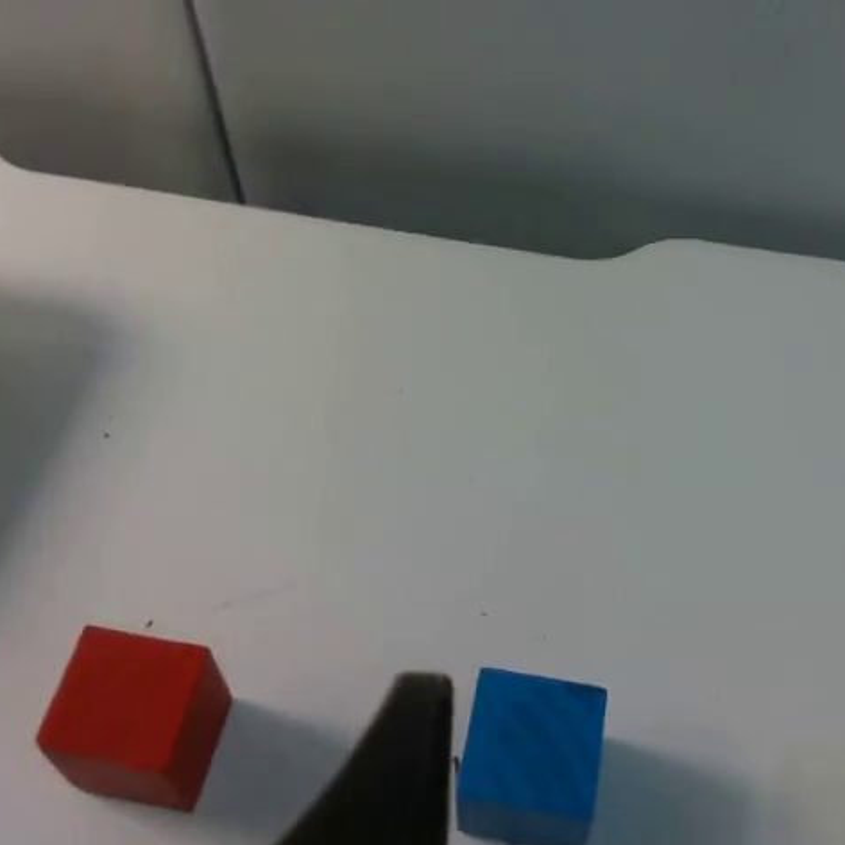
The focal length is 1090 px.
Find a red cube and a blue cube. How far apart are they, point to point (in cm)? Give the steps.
Red cube: pixel (142, 702), depth ≈ 40.3 cm
Blue cube: pixel (530, 759), depth ≈ 39.2 cm
Difference in the image plane ≈ 14.3 cm
Depth difference = 40.3 − 39.2 = 1.1 cm
Straight-line distance = √(difference in the image plane² + depth difference²) = √(14.3² + 1.1²) = 14.3 cm
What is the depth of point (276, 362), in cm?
56.5
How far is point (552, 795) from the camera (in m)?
0.385
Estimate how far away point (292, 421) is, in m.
0.542
